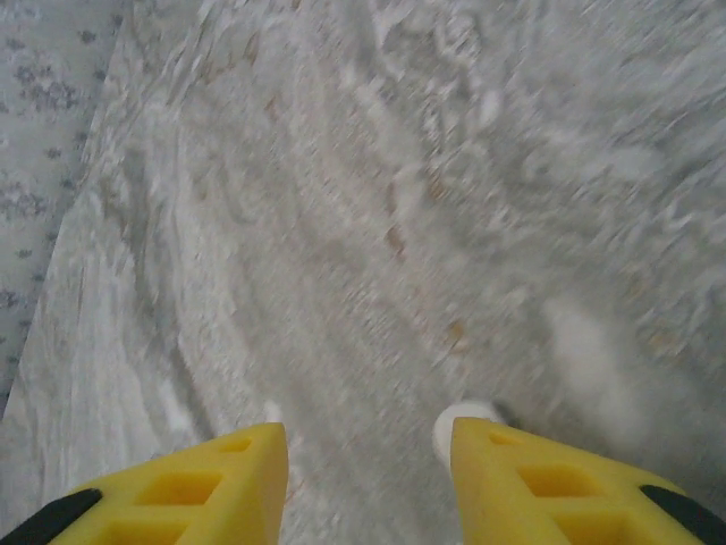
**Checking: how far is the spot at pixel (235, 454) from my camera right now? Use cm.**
Close to 8 centimeters.

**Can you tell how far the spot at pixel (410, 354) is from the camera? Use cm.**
13 centimeters, roughly.

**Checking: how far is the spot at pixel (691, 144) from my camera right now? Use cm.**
About 9 centimeters.

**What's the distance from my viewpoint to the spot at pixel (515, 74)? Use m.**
I'd estimate 0.11 meters.

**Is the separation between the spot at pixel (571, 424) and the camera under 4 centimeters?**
no

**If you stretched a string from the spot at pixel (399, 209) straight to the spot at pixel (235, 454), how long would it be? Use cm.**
Around 9 centimeters.

